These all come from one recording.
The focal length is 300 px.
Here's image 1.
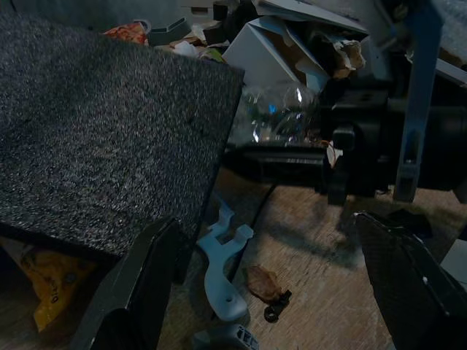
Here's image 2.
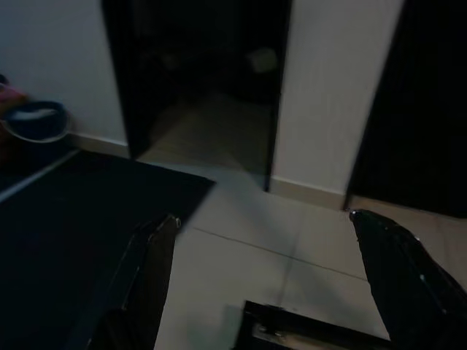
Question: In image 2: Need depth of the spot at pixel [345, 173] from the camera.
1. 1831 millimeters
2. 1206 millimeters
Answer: 2

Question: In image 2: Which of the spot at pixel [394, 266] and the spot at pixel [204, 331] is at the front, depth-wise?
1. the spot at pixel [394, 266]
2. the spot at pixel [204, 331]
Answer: 1

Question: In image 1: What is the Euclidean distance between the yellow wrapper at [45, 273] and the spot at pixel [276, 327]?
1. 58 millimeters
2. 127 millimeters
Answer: 2

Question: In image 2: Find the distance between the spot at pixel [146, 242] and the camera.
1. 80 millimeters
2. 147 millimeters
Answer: 1

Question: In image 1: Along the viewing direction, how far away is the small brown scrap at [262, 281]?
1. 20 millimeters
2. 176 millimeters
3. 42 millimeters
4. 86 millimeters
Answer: 2

